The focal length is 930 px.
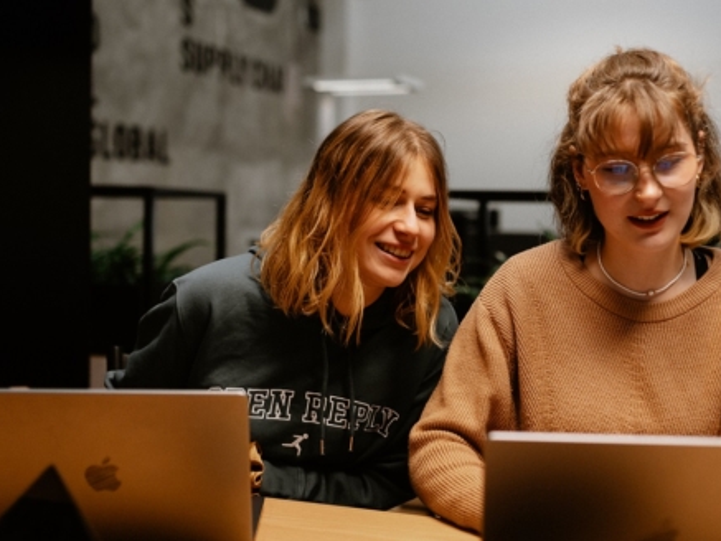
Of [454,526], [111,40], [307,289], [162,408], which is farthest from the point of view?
[111,40]

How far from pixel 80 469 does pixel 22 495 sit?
0.25 feet

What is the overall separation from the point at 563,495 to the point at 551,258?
28.1 inches

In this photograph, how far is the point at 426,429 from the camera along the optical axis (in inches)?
56.5

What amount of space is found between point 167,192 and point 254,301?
208 centimetres

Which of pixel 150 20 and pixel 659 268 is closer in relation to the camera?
pixel 659 268

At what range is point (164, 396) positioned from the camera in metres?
1.06

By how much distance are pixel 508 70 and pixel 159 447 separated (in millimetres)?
6263

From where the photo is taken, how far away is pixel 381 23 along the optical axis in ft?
24.4

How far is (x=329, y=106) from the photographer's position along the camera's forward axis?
6.96 meters

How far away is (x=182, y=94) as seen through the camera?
5441mm

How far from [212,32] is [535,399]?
470 centimetres

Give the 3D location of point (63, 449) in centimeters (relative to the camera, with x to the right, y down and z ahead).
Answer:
(-34, 20, 109)

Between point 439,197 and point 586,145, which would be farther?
point 439,197

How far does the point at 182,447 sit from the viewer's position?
1080mm

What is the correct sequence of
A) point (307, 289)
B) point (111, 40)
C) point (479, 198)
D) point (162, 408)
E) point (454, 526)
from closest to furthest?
1. point (162, 408)
2. point (454, 526)
3. point (307, 289)
4. point (479, 198)
5. point (111, 40)

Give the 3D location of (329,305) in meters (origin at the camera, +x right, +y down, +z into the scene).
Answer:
(-0.06, 0.06, 1.66)

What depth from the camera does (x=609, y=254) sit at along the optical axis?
1508 millimetres

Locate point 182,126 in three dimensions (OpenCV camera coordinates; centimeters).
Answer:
(-103, -84, 548)

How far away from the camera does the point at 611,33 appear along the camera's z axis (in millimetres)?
6711

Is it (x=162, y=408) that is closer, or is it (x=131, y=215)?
(x=162, y=408)

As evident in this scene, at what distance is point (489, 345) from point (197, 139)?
14.4ft

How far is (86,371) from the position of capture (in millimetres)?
2665
